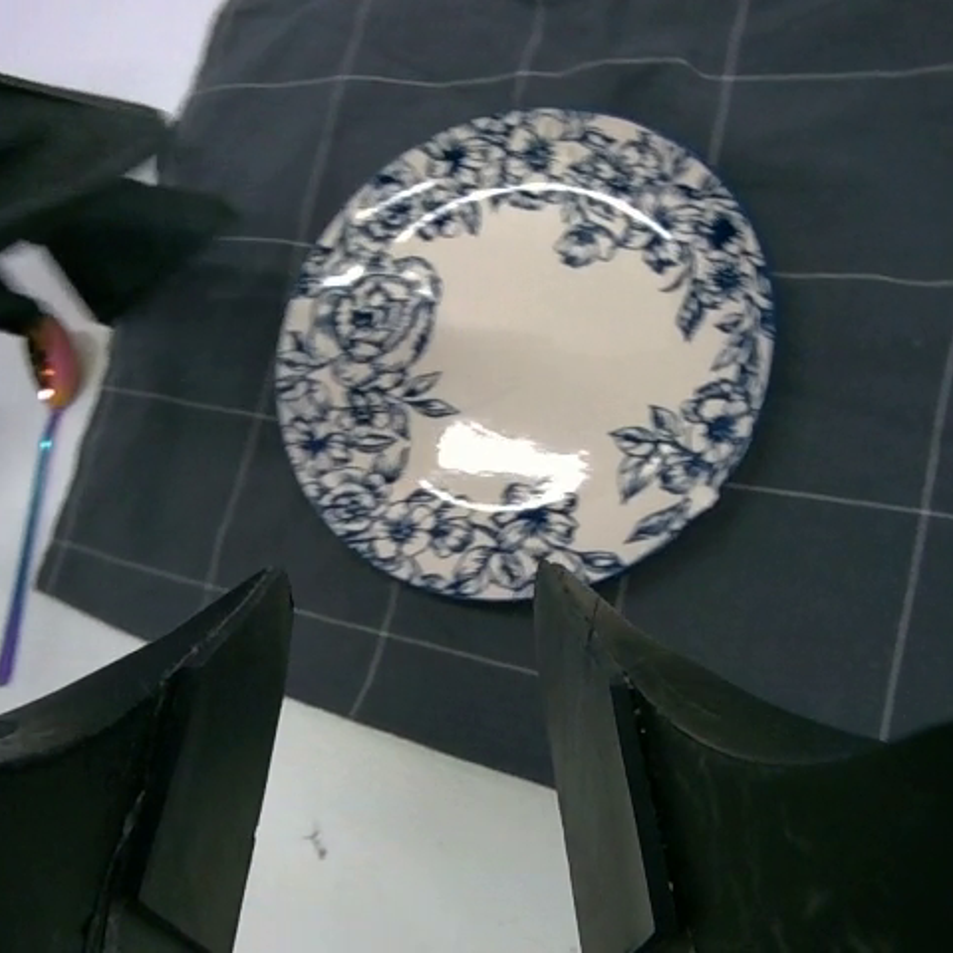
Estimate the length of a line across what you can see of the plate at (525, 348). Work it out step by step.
True size: about 21.3 cm
Edge pixels: (279, 411), (771, 294)
Size in pixels = sqrt((771 - 279)^2 + (411 - 294)^2) = 506 px
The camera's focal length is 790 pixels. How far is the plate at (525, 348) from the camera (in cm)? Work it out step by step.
Depth = focal length * true size / size in pixels = 790 * 21.3 / 506 = 33.3 cm
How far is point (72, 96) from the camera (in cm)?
23.3
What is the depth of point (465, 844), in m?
0.317
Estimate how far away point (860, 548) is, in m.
0.280
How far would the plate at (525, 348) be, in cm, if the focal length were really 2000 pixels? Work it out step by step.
Depth = focal length * true size / size in pixels = 2000 * 21.3 / 506 = 84.2 cm
